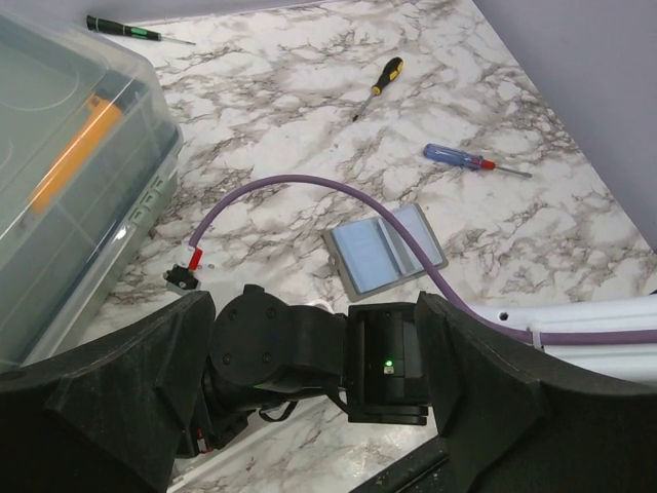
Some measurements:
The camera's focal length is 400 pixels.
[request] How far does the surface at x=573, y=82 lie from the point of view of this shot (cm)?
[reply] 74.6 cm.
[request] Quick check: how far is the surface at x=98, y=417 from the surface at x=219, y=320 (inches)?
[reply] 7.1 in.
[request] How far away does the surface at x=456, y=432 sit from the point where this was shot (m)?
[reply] 0.106 m.
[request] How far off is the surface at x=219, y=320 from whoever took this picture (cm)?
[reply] 25.3 cm.
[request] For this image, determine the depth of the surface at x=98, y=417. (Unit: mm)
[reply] 76 mm.
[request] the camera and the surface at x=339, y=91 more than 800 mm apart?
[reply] No.
